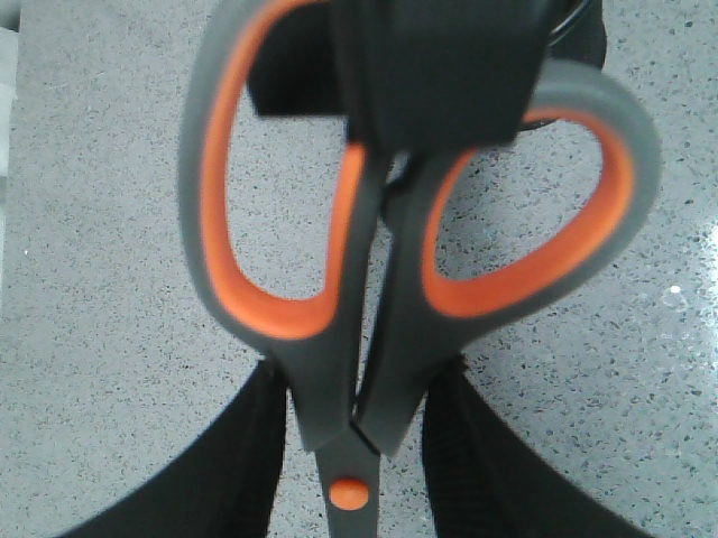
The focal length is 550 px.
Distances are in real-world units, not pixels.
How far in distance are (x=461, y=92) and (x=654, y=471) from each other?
25.8cm

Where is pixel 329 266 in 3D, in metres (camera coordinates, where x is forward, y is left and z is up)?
(0.106, 0.006, -0.004)

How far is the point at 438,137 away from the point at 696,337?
24.3 centimetres

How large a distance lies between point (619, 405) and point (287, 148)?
23.7 centimetres

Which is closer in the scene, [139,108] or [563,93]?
[563,93]

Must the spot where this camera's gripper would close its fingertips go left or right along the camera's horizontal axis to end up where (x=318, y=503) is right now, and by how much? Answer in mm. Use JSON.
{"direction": "left", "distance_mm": 23}

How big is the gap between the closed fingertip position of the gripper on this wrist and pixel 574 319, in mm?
191

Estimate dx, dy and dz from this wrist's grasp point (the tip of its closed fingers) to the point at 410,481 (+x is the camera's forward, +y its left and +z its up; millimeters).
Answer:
(181, -27, -92)

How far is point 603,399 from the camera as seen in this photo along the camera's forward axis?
26.6 cm

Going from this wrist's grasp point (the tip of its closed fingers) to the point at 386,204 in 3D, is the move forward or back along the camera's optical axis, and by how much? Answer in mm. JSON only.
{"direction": "back", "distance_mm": 19}

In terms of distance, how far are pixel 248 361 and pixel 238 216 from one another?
0.09m

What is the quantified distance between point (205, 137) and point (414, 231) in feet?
0.13

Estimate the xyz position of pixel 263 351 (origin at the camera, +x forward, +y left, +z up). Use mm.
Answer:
(107, 19, -20)

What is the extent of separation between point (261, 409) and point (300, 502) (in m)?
0.26

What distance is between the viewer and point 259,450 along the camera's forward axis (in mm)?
84

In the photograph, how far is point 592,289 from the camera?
10.74 inches

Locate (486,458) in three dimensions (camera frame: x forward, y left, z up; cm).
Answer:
(7.8, -1.8, -3.0)

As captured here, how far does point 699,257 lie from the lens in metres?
0.26

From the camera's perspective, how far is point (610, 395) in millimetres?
265

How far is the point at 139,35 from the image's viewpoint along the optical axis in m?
0.42

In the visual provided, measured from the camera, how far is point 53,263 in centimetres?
42.7

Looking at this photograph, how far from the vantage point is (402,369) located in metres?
0.11

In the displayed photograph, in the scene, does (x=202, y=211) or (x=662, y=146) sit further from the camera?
(x=662, y=146)

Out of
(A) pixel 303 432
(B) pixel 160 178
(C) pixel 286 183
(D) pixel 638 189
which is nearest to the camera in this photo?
(D) pixel 638 189

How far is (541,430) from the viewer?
0.28 meters

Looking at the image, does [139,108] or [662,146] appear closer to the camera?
[662,146]

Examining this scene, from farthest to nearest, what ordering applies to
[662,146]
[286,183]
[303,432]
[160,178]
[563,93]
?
[160,178], [286,183], [662,146], [303,432], [563,93]
